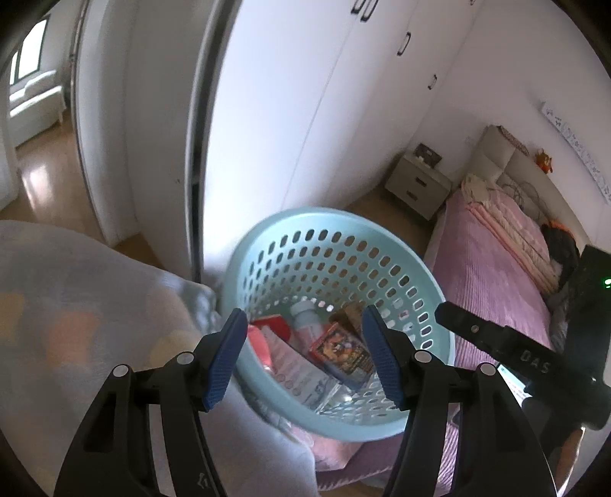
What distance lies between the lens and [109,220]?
31.23 inches

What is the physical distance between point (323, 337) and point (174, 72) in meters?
0.55

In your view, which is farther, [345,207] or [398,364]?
[345,207]

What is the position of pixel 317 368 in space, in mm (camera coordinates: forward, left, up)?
(272, -15, -144)

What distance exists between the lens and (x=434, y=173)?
174.3 cm

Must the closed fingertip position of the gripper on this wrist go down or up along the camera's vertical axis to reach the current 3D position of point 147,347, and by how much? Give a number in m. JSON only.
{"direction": "down", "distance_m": 0.026}

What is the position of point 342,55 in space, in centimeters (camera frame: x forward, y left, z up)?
(45.5, -9.8, 52.6)

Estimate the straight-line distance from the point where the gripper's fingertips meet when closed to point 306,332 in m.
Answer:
0.22

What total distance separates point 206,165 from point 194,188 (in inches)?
3.10

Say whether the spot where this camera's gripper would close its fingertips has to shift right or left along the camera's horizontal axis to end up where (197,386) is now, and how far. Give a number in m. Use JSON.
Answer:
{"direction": "left", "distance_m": 0.036}

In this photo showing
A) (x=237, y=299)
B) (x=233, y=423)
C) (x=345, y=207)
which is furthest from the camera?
(x=345, y=207)

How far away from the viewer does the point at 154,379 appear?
0.06 meters

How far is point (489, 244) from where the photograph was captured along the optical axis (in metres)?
0.97

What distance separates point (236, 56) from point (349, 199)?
54.29 inches

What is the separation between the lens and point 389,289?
34.9cm

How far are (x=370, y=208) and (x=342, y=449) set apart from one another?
1.67 meters

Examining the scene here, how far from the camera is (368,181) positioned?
1.65 metres

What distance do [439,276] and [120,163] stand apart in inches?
53.67

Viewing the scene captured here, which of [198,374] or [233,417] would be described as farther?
[233,417]

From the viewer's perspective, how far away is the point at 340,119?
715 mm

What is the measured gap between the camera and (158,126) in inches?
16.62

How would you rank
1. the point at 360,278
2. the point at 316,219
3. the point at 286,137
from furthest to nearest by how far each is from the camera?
the point at 286,137, the point at 360,278, the point at 316,219

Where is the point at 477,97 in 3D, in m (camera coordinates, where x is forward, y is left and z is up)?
(1.281, -1.486, 1.349)

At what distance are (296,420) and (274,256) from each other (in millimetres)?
188

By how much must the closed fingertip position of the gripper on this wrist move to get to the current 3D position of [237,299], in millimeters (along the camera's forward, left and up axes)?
(50, 54, -2)

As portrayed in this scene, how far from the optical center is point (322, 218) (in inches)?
11.50

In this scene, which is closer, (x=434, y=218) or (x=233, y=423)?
(x=233, y=423)
